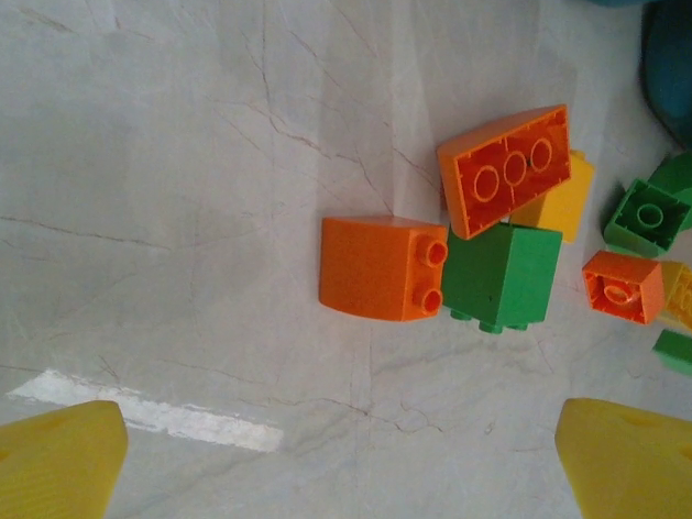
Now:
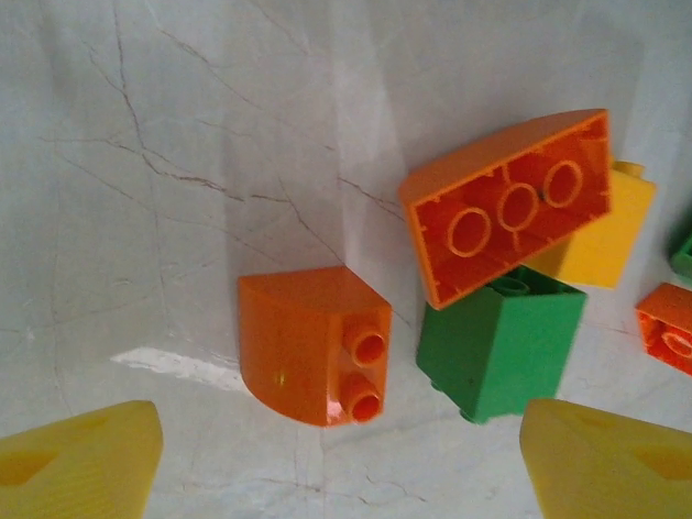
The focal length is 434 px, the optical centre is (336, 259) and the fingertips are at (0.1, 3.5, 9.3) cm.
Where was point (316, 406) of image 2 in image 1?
[395, 302]
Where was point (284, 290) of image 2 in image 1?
[362, 222]
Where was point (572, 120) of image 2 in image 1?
[545, 111]
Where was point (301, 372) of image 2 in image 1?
[384, 276]
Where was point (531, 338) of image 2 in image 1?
[531, 262]
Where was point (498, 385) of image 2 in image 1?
[511, 299]
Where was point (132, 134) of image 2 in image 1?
[265, 102]
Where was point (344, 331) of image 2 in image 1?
[419, 240]
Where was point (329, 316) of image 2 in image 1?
[408, 229]
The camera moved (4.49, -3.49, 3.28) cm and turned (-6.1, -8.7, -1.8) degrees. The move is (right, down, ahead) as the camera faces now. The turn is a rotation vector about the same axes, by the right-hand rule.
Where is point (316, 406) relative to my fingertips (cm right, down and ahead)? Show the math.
Same point in image 1: (395, 302)
Lens distortion: small
With the camera's turn undone = (395, 302) rotated by (6.1, 8.7, 1.8) degrees = (463, 259)
Parallax in x = 463 - 316 = 147 px
Pixels from centre = 463 - 336 = 127 px
Depth = (focal length × move right - pixels from centre × move ahead) / parallax = (434 × 4.49 - 127 × 3.28) / 147 = (1948.66 - 416.56) / 147 = 1532.1 / 147 = 10.4 cm
Right of the camera = (x - centre x) × depth / focal length = (316 - 336) × 10.4 / 434 = -0.5 cm
Down from the camera = (y - centre y) × depth / focal length = (406 - 259) × 10.4 / 434 = 3.5 cm
From the fingertips = (right, down, depth) - fingertips = (-0.5, 3.5, 10.4) - (0.1, 3.5, 9.3) = (-0.6, 0.0, 1.1) cm
Between the fingers? maybe
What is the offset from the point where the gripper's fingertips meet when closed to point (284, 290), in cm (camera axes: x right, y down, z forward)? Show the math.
Same point in image 1: (362, 222)
Lens distortion: small
With the camera's turn undone = (362, 222) rotated by (6.1, 8.7, 1.8) degrees = (432, 175)
Parallax in x = 432 - 284 = 148 px
Pixels from centre = 432 - 336 = 96 px
Depth = (focal length × move right - pixels from centre × move ahead) / parallax = (434 × 4.49 - 96 × 3.28) / 148 = (1948.66 - 314.88) / 148 = 1633.78 / 148 = 11.0 cm
Right of the camera = (x - centre x) × depth / focal length = (284 - 336) × 11.0 / 434 = -1.3 cm
Down from the camera = (y - centre y) × depth / focal length = (290 - 259) × 11.0 / 434 = 0.8 cm
From the fingertips = (right, down, depth) - fingertips = (-1.3, 0.8, 11.0) - (0.1, 3.5, 9.3) = (-1.4, -2.7, 1.7) cm
Between the fingers? no
